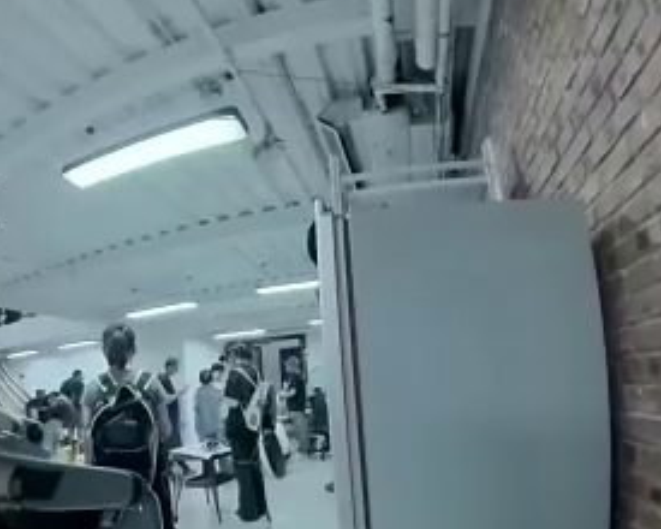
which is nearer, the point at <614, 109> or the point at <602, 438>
The point at <602, 438>.

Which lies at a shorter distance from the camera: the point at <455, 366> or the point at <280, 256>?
The point at <455, 366>.

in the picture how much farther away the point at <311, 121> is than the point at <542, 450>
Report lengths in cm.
204.4cm.

